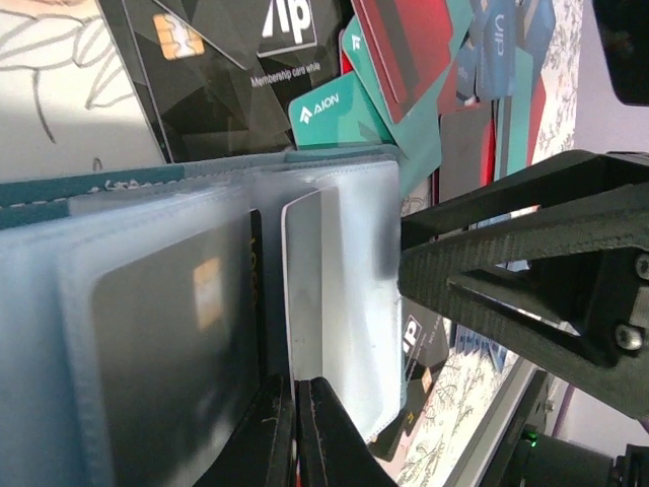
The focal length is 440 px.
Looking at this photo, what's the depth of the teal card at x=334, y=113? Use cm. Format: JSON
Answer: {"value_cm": 13.3}
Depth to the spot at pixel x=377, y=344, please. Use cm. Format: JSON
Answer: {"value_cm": 14.7}
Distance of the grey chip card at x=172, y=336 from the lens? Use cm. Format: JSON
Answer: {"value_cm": 8.7}
